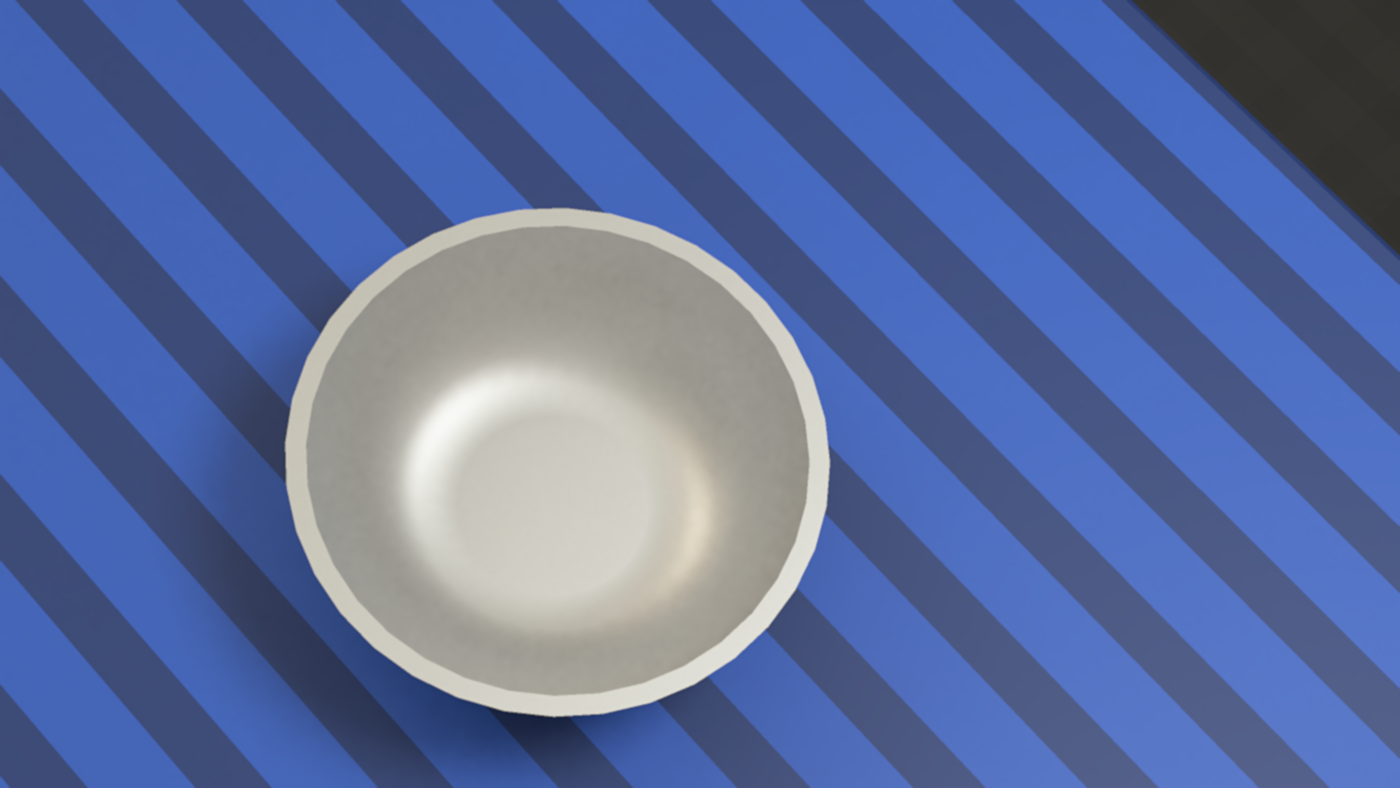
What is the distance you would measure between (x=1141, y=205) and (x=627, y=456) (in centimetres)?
10.0

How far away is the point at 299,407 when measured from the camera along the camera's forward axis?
1.331 feet

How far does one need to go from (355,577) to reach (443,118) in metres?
0.089

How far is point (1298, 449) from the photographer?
447 millimetres

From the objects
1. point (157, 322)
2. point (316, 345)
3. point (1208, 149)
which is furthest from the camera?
point (1208, 149)

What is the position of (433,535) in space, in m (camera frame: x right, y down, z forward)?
(-0.041, 0.022, 0.423)

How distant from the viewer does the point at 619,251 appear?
0.424 m

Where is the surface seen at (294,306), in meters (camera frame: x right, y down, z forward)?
(-0.065, -0.014, 0.440)

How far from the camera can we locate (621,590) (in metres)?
0.423

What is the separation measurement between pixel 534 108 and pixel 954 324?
0.079 metres

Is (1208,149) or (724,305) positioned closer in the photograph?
(724,305)

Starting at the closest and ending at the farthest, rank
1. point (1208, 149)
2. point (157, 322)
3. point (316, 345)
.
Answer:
point (316, 345)
point (157, 322)
point (1208, 149)

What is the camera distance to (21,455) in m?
0.426

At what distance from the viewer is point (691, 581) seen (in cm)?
42.2

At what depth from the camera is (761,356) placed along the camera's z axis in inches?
16.55

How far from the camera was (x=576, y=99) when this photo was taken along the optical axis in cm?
45.9

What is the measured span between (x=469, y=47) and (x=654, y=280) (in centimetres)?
6.2

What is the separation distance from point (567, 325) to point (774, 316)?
35 mm

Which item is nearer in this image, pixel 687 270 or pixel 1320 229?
pixel 687 270

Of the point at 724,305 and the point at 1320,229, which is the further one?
the point at 1320,229

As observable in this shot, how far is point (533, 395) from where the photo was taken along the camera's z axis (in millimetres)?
434

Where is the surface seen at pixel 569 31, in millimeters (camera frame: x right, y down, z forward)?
(-22, -61, 464)

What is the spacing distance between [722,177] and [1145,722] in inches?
4.44
